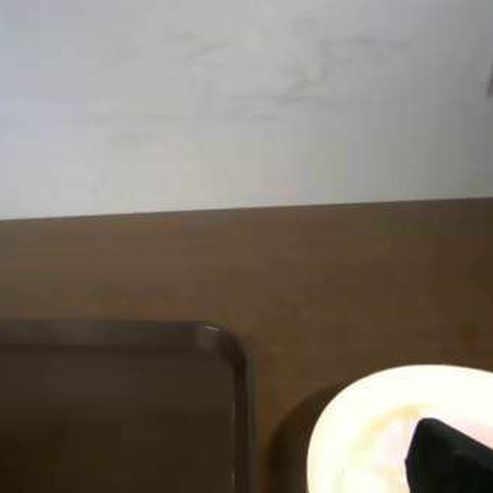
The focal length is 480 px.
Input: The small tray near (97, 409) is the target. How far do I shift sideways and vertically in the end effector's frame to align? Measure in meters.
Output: Move the gripper 0.058 m to the left and 0.166 m down.
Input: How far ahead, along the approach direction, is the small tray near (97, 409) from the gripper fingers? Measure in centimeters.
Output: Roughly 19.8 cm.
